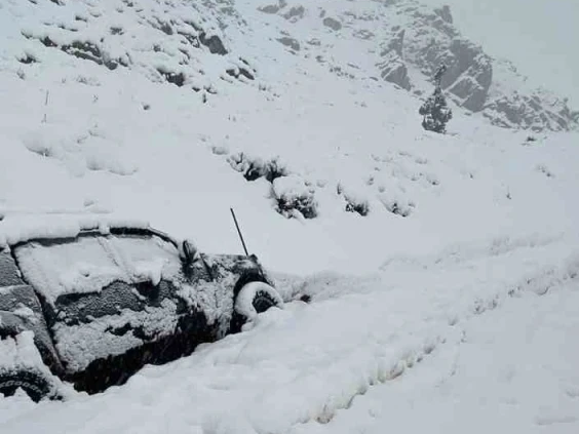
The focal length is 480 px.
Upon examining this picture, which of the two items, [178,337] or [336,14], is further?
[336,14]

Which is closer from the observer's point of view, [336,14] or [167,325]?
[167,325]

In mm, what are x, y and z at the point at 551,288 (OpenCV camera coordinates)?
(3882, 1173, 7781)

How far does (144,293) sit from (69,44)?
13.6 meters

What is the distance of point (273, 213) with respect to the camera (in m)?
10.6

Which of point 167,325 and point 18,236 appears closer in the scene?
point 18,236

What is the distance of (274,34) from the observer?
44.8 meters

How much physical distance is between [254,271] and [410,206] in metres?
8.87

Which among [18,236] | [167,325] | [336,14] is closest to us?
[18,236]

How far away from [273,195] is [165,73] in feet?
26.3

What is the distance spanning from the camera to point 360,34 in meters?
64.0

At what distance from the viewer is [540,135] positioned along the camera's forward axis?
3175cm

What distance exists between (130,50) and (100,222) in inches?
581

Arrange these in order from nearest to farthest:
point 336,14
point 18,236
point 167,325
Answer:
point 18,236 → point 167,325 → point 336,14

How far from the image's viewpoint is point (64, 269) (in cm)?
359

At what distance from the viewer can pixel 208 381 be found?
3.39 m

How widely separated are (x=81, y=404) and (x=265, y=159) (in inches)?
369

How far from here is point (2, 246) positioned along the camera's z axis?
3337 millimetres

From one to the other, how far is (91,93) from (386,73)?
4388 centimetres

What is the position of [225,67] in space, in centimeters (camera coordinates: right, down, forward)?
(-294, -608, 2184)

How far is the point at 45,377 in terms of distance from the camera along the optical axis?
3.09 m

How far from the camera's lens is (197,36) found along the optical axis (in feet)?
78.8

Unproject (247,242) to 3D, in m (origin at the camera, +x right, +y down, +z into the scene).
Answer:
(-0.83, 0.53, 8.96)
